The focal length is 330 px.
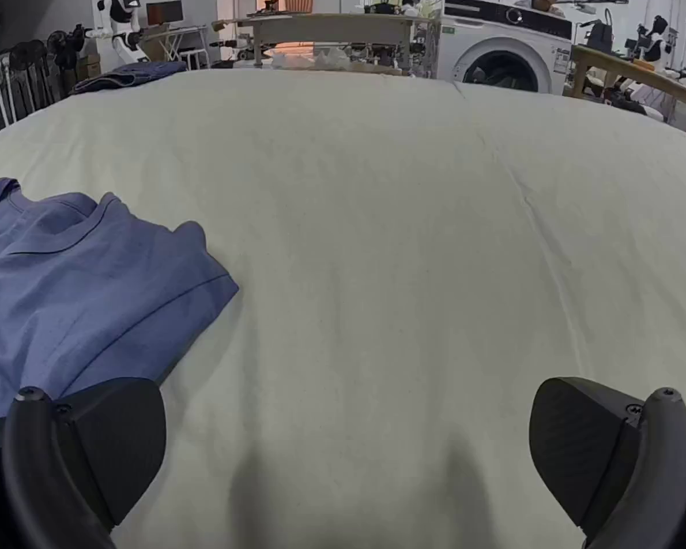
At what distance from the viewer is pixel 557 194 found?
0.856ft

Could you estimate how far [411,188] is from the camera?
0.840 feet

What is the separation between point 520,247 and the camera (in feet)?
0.668

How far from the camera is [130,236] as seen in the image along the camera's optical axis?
180mm

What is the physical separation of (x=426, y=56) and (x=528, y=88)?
19.23 inches

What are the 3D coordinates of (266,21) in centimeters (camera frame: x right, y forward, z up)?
(-33.8, 109.6, 107.5)

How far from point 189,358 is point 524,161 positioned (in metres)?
0.358

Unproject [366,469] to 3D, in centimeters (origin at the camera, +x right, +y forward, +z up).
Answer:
(0.9, 11.2, -7.4)

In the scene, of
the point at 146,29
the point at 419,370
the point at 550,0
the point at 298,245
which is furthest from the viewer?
the point at 146,29

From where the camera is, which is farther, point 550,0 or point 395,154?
point 550,0

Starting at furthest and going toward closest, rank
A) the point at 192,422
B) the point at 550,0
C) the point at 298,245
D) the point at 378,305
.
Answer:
the point at 550,0
the point at 298,245
the point at 378,305
the point at 192,422

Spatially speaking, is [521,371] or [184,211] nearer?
[521,371]

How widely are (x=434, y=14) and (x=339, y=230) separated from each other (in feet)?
4.585

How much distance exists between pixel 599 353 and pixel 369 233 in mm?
158

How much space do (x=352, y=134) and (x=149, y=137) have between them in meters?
0.249

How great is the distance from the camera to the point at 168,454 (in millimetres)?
108

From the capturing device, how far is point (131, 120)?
0.380m

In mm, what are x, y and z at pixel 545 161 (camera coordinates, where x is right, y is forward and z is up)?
(234, 315, 121)

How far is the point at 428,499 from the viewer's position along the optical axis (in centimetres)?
10.3

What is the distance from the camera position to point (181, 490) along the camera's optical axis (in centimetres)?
9.8

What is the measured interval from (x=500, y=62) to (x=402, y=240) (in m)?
1.329

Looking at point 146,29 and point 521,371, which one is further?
point 146,29

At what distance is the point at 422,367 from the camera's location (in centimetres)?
14.4
